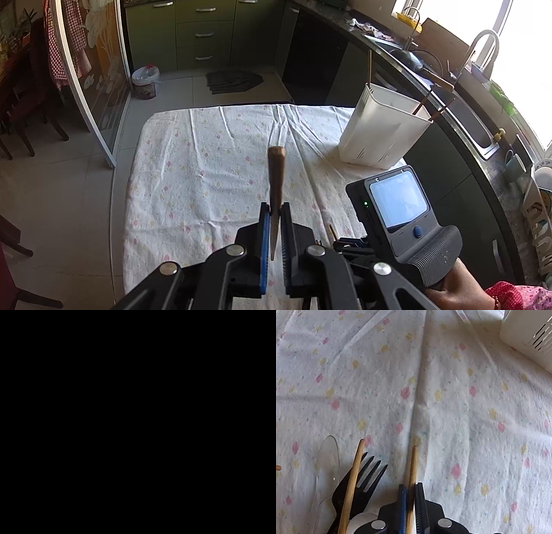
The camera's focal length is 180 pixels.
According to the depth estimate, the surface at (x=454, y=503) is 12.4 cm from the camera.
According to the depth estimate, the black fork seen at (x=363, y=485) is 12.3 cm from the camera.
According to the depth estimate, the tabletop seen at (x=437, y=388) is 14.8 cm from the camera.
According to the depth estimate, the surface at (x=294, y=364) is 15.5 cm from the camera.
